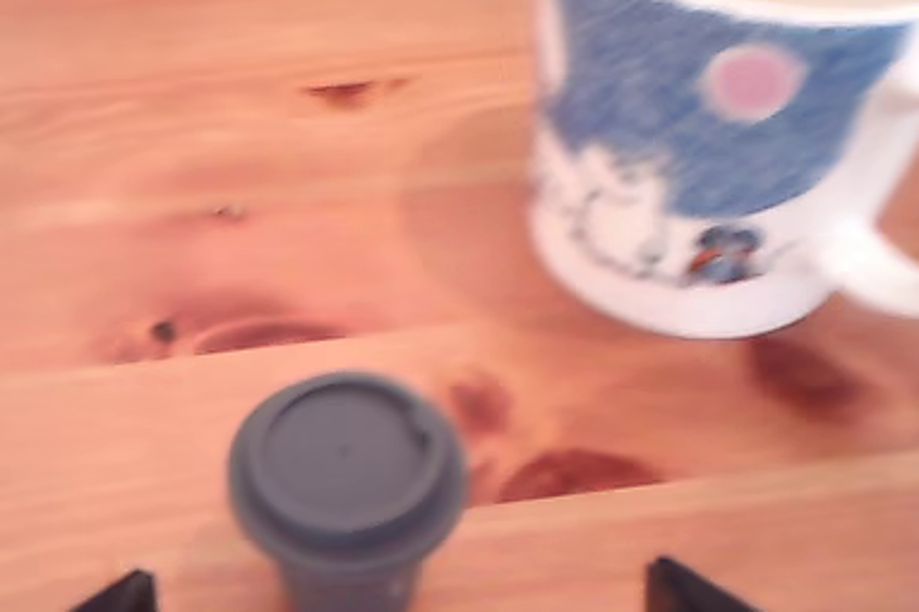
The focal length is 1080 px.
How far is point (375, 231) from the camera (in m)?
0.252
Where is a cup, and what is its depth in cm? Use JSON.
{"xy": [349, 474], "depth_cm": 15.7}
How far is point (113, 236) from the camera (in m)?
0.250
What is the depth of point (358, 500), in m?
0.154
